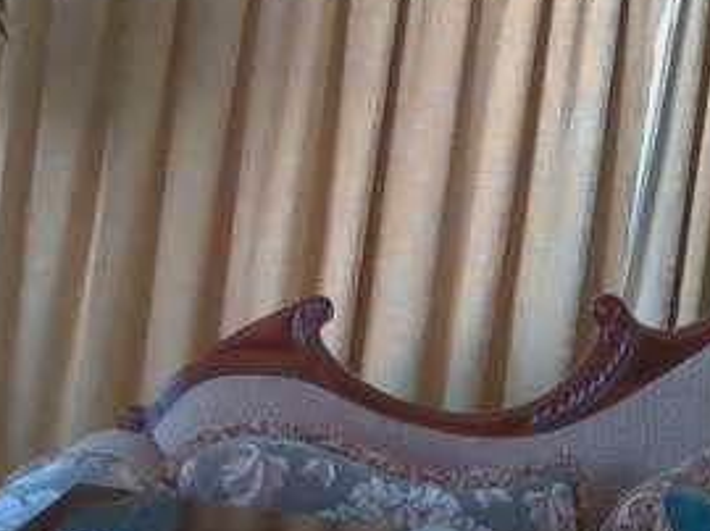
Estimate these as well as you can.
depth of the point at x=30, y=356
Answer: 2.55 m
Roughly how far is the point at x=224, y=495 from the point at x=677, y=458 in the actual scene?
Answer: 0.82 m
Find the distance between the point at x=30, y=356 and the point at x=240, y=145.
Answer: 0.73 m
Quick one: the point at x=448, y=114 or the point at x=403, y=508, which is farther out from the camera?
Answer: the point at x=448, y=114
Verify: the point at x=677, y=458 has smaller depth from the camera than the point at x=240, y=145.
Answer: yes
